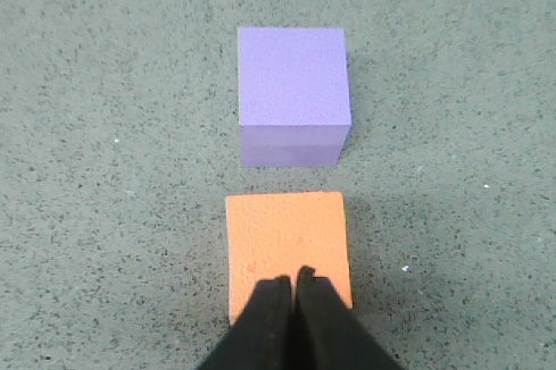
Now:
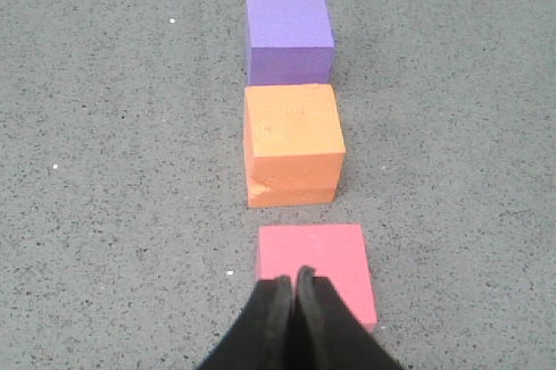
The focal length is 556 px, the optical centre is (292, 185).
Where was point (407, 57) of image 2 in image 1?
[451, 95]
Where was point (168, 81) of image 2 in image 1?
[140, 129]
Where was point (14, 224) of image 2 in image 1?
out of view
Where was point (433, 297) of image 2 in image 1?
out of view
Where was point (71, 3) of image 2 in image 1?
[19, 3]
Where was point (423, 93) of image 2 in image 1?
[466, 155]
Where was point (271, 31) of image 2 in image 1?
[267, 99]
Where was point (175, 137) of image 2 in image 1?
[144, 218]
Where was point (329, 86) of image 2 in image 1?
[338, 197]
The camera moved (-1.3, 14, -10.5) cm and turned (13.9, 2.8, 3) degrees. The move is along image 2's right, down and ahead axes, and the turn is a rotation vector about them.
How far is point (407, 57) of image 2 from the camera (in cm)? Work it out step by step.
In image 1: (451, 95)
Lens distortion: small
Corrected for the turn = (451, 95) rotated by (-13.9, -2.8, -3) degrees = (419, 224)
Disparity in y = 224 - 57 = 167 px
Pixels from centre = 224 - 185 = 39 px
Depth = (focal length * move down - pixels from centre * move ahead) / disparity = (556 * 14 - 39 * (-10.5)) / 167 = (7784 - (-409.5)) / 167 = 8193.5 / 167 = 49.1 cm
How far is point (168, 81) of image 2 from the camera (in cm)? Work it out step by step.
In image 1: (140, 129)
Lens distortion: small
Corrected for the turn = (140, 129) rotated by (-13.9, -2.8, -3) degrees = (110, 274)
Disparity in y = 274 - 81 = 193 px
Pixels from centre = 274 - 185 = 89 px
Depth = (focal length * move down - pixels from centre * move ahead) / disparity = (556 * 14 - 89 * (-10.5)) / 193 = (7784 - (-934.5)) / 193 = 8718.5 / 193 = 45.2 cm
